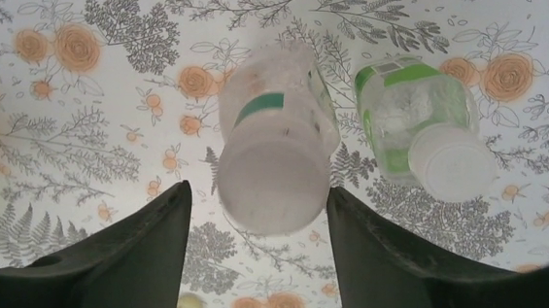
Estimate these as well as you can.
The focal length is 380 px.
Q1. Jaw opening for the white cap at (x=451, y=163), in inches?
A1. 1.5 in

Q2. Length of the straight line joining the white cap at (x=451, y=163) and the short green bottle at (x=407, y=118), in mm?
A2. 38 mm

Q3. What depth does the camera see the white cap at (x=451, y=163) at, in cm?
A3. 16.8 cm

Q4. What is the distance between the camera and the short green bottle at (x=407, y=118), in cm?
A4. 19.8 cm

